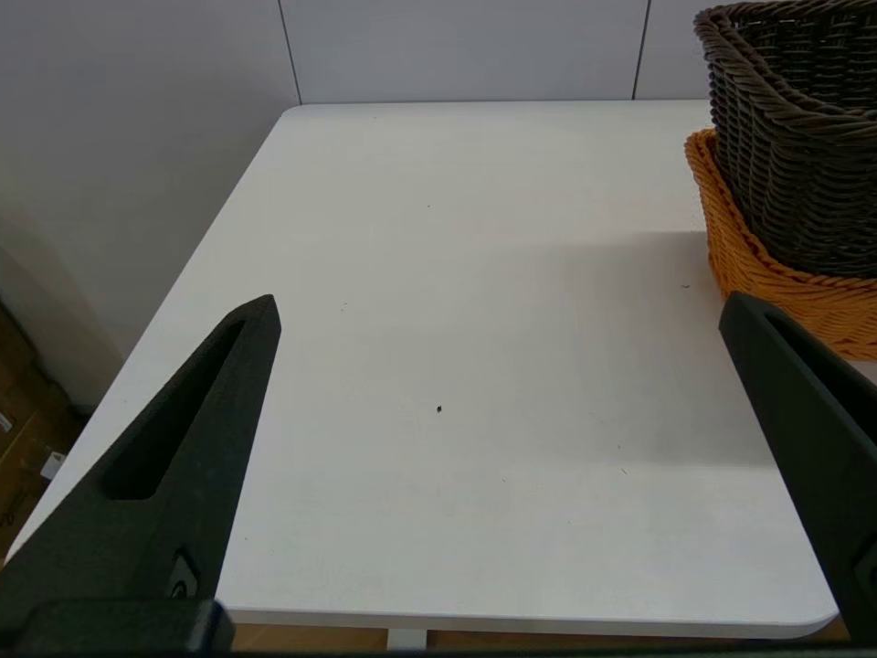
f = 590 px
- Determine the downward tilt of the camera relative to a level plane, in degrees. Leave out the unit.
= 44
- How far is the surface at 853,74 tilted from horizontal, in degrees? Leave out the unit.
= 76
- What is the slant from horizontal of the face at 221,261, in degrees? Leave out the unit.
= 0
